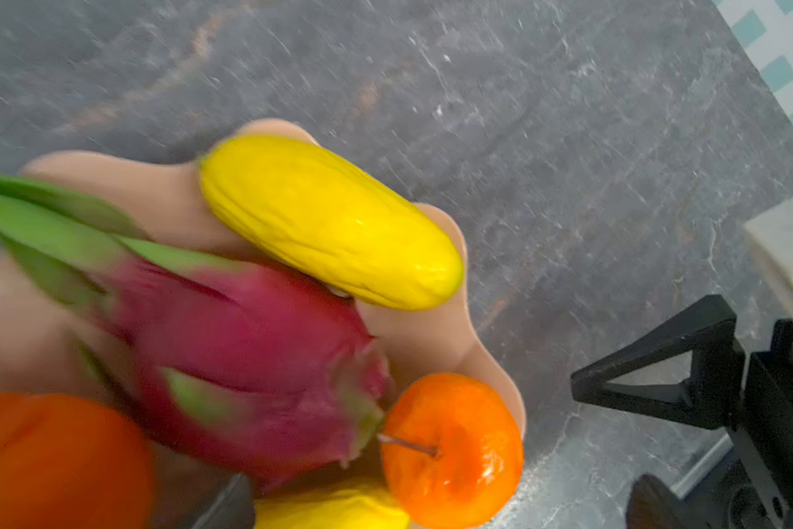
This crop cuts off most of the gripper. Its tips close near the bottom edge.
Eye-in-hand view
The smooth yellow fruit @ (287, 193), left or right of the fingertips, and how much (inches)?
left: 2.3
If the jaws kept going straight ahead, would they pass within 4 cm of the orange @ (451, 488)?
no
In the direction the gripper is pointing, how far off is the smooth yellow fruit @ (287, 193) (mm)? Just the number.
106
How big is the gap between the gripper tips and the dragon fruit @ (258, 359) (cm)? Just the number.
9.5
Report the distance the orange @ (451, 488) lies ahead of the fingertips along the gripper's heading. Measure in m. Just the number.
0.054
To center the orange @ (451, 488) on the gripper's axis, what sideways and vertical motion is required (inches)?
right: 0.3 and down: 2.6
